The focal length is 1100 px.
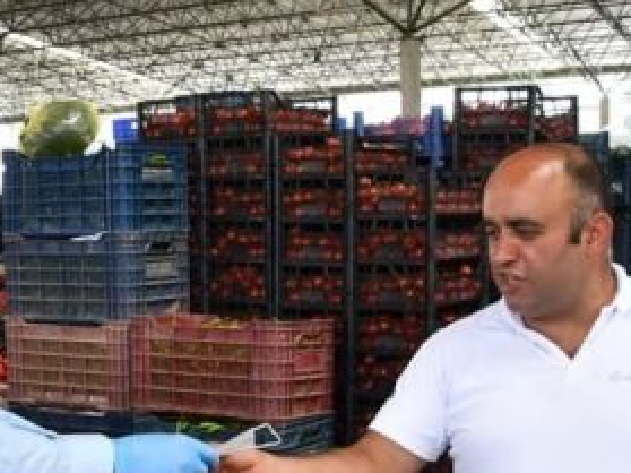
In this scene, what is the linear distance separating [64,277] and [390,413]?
2969 millimetres

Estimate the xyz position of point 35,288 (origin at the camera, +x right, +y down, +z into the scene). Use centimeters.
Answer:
(-136, 25, 522)

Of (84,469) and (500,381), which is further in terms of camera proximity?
(500,381)

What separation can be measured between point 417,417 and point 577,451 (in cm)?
37

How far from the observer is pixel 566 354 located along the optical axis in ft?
7.70

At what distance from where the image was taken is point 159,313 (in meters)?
5.26

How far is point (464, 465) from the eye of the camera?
2.37 meters

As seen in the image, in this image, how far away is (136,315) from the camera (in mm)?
5076

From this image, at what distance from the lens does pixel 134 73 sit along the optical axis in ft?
111

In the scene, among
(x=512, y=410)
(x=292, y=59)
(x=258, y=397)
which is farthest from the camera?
(x=292, y=59)

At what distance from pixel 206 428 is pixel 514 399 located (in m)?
2.44

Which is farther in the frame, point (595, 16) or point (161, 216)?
point (595, 16)

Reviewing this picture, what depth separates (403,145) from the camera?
6642 mm

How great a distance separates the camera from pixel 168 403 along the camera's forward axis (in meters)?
4.91

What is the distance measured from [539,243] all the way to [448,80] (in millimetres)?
34768

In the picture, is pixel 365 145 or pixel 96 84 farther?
pixel 96 84

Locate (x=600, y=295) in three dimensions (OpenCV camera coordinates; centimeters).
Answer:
(58, 12, 239)

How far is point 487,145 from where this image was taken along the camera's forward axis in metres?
7.27

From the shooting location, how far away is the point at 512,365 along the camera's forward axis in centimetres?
234

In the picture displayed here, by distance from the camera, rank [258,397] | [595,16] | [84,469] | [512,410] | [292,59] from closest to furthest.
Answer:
1. [84,469]
2. [512,410]
3. [258,397]
4. [595,16]
5. [292,59]

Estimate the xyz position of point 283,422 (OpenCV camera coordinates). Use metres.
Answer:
(-0.14, 0.81, 4.78)

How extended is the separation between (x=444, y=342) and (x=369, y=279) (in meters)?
3.90

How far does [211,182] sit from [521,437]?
14.5 ft
